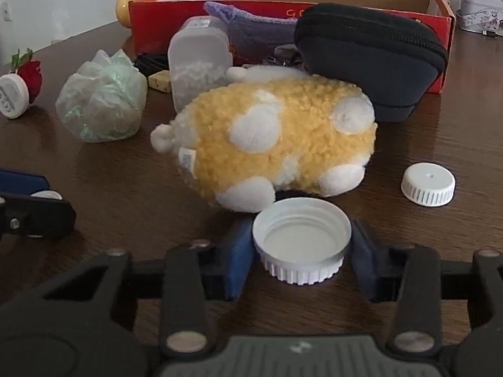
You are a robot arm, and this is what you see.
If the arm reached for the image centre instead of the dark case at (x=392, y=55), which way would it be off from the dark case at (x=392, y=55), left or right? left
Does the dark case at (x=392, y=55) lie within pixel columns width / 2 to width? yes
